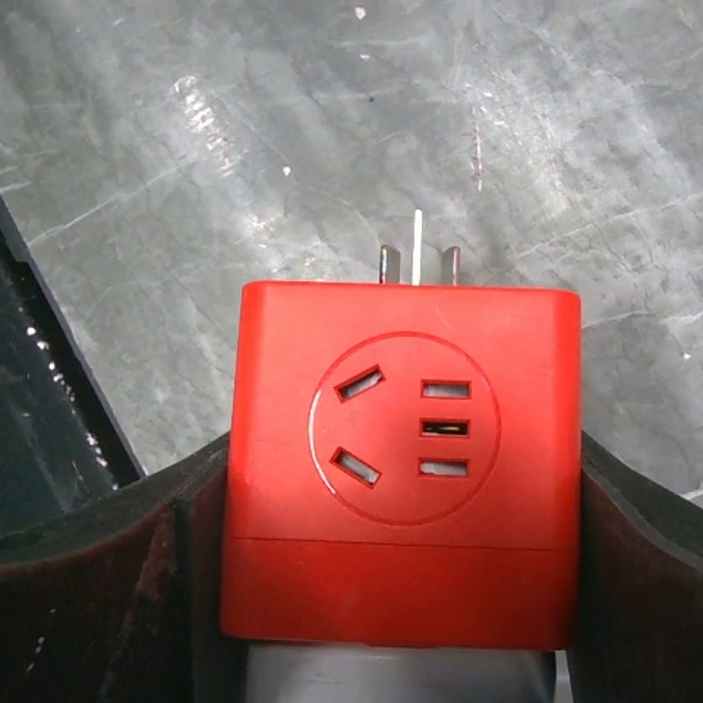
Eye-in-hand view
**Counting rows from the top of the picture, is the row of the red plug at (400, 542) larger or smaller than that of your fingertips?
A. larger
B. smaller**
A

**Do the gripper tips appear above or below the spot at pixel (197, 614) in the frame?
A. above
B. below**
A

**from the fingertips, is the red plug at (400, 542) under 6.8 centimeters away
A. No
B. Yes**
B

